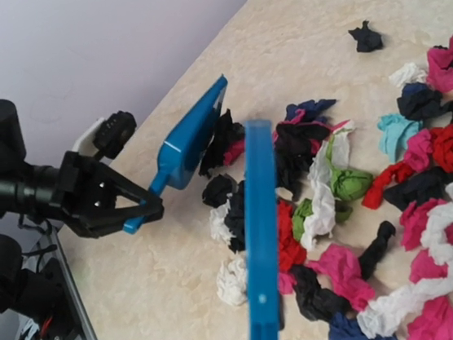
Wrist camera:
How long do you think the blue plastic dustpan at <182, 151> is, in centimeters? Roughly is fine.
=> Around 14 centimeters
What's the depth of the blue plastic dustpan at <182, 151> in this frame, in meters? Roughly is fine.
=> Around 0.42 meters
